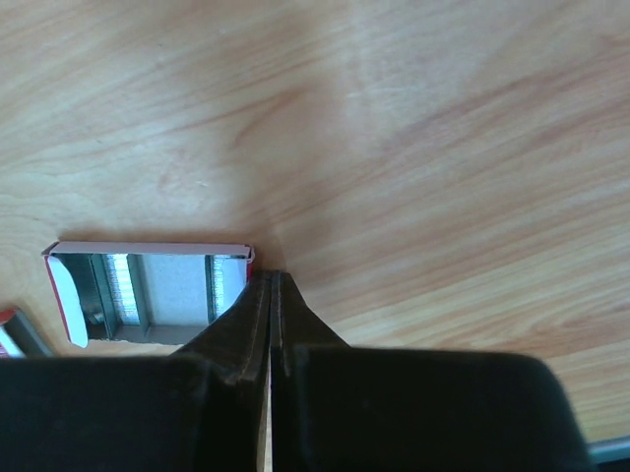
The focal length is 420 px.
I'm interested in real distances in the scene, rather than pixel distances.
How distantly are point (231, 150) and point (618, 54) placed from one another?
0.360 ft

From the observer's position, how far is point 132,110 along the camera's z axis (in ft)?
0.392

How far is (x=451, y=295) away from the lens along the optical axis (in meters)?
0.157

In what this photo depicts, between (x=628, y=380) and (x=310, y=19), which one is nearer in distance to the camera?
(x=310, y=19)

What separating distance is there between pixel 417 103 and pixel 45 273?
5.46 inches

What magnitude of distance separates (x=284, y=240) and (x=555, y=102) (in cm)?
8.9

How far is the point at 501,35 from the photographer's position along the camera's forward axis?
118 millimetres

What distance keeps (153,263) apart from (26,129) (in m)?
0.057

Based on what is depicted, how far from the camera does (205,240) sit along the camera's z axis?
141 mm

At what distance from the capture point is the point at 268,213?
5.42 inches

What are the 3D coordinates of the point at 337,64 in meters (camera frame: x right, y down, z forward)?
(0.006, -0.048, 0.118)

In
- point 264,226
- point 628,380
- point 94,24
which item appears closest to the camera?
point 94,24

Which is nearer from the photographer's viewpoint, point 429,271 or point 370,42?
point 370,42

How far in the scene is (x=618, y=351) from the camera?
174mm

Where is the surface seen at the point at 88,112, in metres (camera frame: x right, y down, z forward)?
(-0.068, -0.037, 0.119)

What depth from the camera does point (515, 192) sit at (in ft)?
0.458

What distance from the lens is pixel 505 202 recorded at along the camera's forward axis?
0.463 feet
